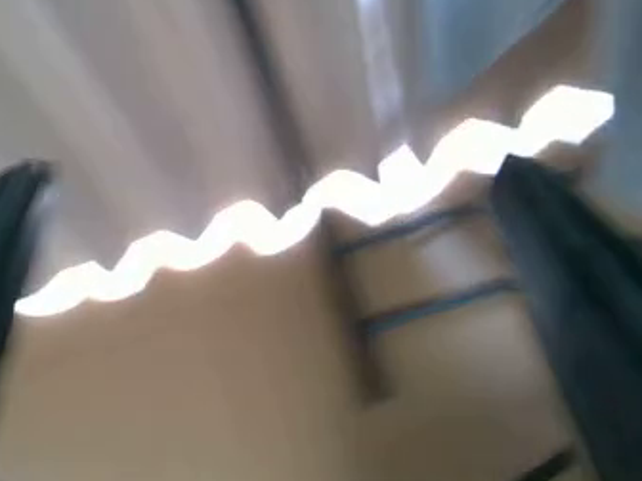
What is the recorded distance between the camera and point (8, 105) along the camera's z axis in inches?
35.46

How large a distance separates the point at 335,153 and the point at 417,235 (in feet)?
0.73

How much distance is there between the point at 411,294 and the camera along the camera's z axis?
117.8 centimetres

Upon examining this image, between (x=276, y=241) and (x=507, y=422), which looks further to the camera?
(x=276, y=241)

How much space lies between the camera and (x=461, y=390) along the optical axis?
42.77 inches

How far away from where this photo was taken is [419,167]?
123.3 centimetres

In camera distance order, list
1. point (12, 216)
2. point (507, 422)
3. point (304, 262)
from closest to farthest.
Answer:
point (12, 216) < point (507, 422) < point (304, 262)

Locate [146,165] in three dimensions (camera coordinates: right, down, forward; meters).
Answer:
(-0.298, -0.128, 1.043)

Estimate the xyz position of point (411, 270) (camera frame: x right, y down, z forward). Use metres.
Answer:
(0.160, 0.053, 1.199)

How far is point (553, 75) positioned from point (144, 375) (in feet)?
2.98

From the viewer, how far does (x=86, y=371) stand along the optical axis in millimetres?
1234

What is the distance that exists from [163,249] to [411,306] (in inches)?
20.20

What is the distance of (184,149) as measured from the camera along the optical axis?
1.08m

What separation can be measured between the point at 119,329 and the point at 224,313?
229 millimetres

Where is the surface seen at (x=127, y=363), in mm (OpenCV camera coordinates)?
(-386, 246, 1227)

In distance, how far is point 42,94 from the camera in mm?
898

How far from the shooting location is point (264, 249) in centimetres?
128.4

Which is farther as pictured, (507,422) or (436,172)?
(436,172)

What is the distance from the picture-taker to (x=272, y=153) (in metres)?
1.12

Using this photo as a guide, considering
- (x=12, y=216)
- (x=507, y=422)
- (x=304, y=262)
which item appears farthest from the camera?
(x=304, y=262)

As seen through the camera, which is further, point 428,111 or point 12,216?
point 428,111

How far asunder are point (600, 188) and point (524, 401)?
1.142ft

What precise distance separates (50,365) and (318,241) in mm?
609
